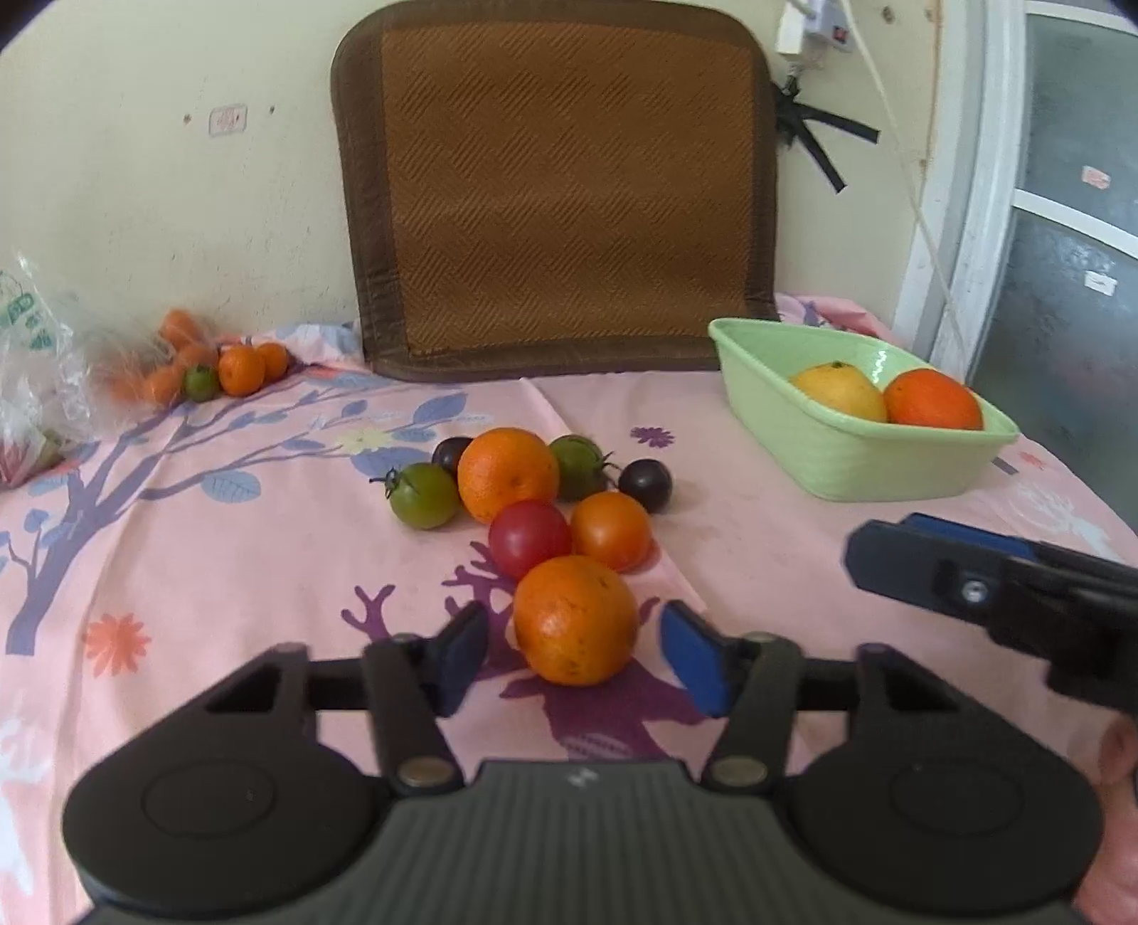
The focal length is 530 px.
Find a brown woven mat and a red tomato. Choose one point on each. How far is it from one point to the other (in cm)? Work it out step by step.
Brown woven mat: pixel (562, 185), depth ≈ 37.8 cm
Red tomato: pixel (528, 538), depth ≈ 18.1 cm
Difference in the image plane ≈ 26.3 cm
Depth difference = 37.8 - 18.1 = 19.7 cm
Distance = √(difference in the image plane² + depth difference²) = √(26.3² + 19.7²) = 32.9 cm
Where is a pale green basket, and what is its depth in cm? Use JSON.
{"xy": [854, 462], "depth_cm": 22.9}
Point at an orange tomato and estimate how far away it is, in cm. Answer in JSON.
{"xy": [610, 531], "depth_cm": 18.8}
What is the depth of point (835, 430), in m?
0.220
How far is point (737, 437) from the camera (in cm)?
30.4
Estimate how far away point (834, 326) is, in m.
0.521
